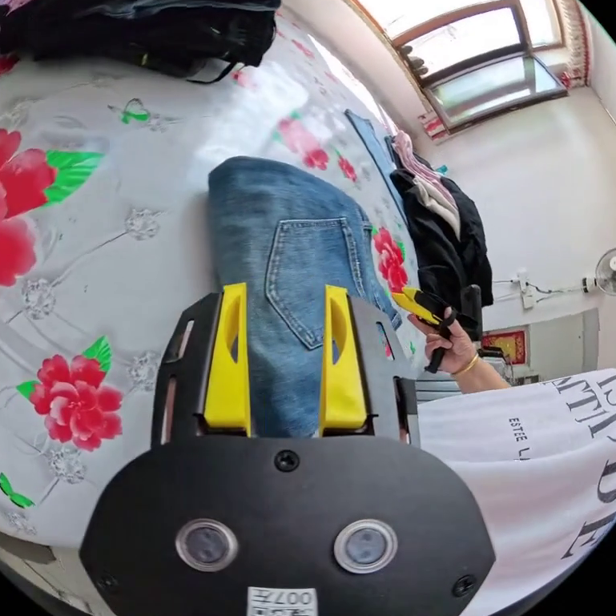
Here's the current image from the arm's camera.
Relative to the camera, point (197,332) sits at a depth of 86 mm.
Relative to the camera, point (439,130) sits at a depth of 1743 mm.
Relative to the camera, point (376,370) sits at a depth of 81 mm.
Relative to the camera, point (124,163) sits at a depth of 160 mm.
Relative to the camera, point (147,347) sits at a depth of 175 mm.
